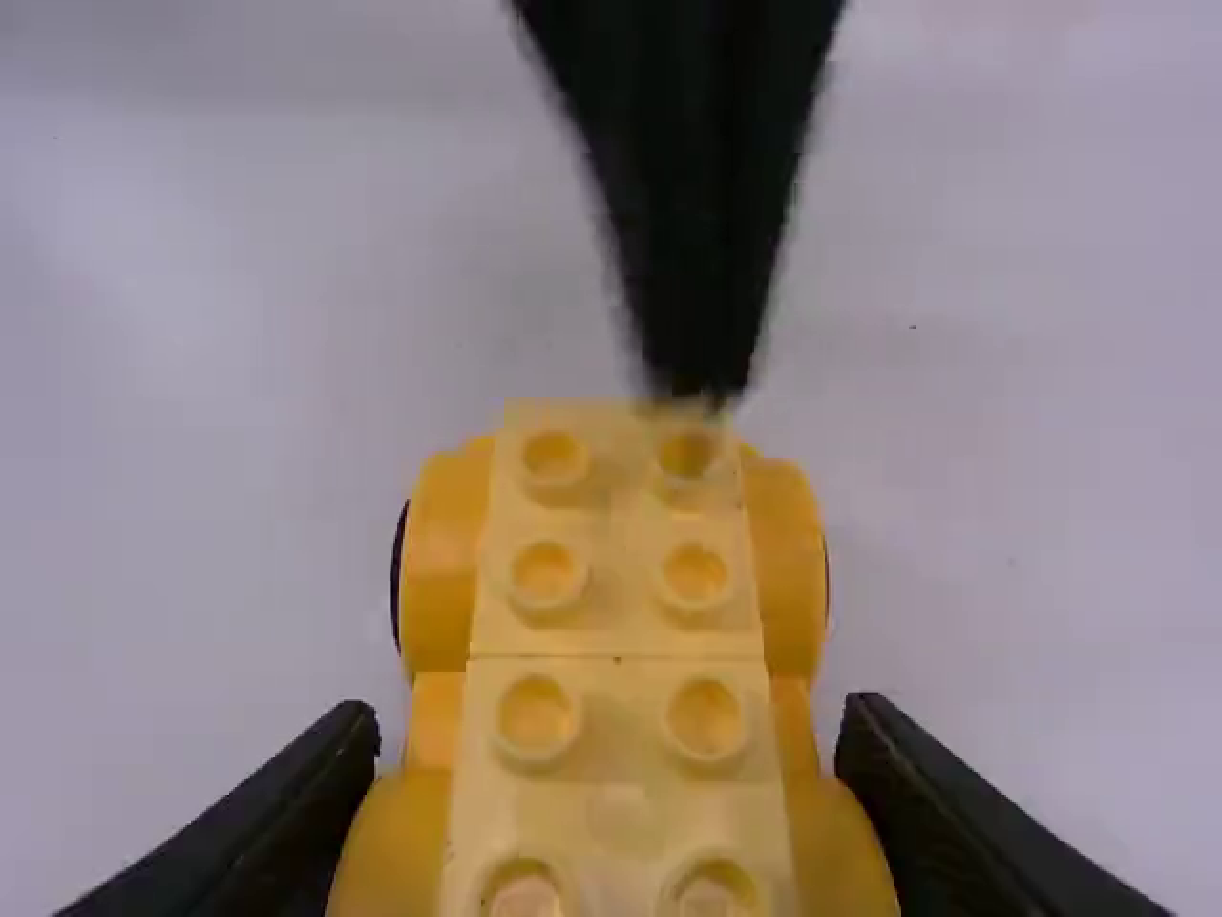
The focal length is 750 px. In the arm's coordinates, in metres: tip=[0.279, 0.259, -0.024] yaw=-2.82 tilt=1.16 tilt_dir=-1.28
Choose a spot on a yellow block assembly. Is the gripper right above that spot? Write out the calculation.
Yellow block assembly: pixel (619, 660)
Spot straight below the gripper: (618, 742)
Gap right in the image ≈ -0.001 m
Gap up in the image ≈ 0.000 m
Image right, in the arm's axes = (cos(yaw), sin(yaw)) = (cos(-2.82), sin(-2.82)) = (-0.949, -0.316)
Image up, in the arm's axes = (-sin(yaw), cos(yaw)) = (0.316, -0.949)
Move = gap right × image right + gap up × image up = -0.001 × (-0.949, -0.316) + 0.000 × (0.316, -0.949) = (0.001, 0.000) m
New position = tip + move = (0.279, 0.259) + (0.001, 0.000) = (0.280, 0.259) m
Length of the move = √(0.001² + 0.000²) = 0.001 m
Lined up (within 0.02 m)? 0.001 < 0.02, so yes
